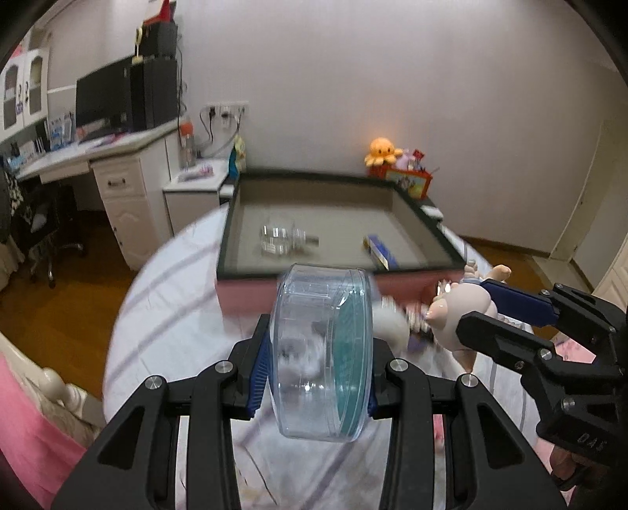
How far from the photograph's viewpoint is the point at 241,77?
0.995 metres

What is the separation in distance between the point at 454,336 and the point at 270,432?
0.147 m

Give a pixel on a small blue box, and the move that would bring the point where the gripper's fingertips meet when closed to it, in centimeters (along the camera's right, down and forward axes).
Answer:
(378, 249), offset (9.3, -4.7, 17.9)

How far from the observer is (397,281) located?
24.0cm

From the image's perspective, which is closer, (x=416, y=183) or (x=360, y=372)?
(x=360, y=372)

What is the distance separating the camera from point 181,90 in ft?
3.230

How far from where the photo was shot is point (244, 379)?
0.070 m

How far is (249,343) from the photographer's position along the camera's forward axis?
0.087 m

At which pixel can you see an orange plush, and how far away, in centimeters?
(380, 151), 114.5 centimeters

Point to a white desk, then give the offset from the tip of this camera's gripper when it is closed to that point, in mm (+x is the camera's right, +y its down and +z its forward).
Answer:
(117, 184), offset (-846, -362, 660)

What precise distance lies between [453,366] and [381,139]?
1.247 meters

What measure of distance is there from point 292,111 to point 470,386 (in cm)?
138.5

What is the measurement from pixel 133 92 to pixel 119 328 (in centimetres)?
114.5

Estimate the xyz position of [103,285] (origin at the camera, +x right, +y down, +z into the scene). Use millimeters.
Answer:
(-1173, 157, 1005)

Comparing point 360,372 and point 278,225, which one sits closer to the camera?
point 360,372

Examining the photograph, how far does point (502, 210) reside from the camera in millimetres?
1562

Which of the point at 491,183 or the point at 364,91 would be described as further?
the point at 491,183

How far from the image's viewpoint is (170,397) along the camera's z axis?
62mm

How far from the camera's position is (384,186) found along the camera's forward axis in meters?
0.421

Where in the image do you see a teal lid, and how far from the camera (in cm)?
(324, 353), 7.0 cm

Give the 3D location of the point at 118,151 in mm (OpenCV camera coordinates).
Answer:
(-784, -442, 693)
